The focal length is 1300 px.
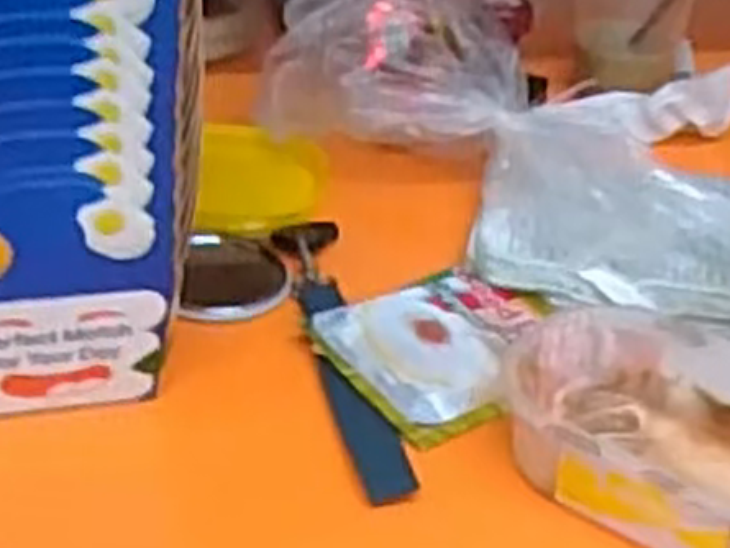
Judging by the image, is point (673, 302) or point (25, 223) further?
point (673, 302)

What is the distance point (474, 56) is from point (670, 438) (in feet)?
0.879

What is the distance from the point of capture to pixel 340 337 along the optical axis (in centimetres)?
57.8

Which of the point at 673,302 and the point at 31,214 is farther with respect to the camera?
the point at 673,302

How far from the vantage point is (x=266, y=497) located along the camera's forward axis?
0.586 meters

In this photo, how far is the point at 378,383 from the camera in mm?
561

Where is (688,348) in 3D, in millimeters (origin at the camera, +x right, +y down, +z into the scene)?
(137, 32, 559)

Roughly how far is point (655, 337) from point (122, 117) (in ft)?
0.812

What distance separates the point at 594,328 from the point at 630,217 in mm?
128

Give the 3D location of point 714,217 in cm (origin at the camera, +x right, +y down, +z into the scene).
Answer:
(18.2, -2.9, 68.5)

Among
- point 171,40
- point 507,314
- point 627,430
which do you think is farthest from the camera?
point 507,314

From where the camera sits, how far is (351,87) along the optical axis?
695mm

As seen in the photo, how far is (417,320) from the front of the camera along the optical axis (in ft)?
1.908

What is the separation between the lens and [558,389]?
1.839ft

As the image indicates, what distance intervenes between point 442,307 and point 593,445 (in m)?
0.136

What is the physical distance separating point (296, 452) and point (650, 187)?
0.802ft

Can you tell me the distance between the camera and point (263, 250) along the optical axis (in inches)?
25.15

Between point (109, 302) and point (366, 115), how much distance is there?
0.237m

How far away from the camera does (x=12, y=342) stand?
505 mm

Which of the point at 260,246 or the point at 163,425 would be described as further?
the point at 260,246

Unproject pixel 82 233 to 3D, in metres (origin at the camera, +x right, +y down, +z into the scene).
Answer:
(-0.106, -0.015, 0.485)

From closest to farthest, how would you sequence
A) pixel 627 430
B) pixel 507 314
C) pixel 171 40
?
pixel 171 40, pixel 627 430, pixel 507 314

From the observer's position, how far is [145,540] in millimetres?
575
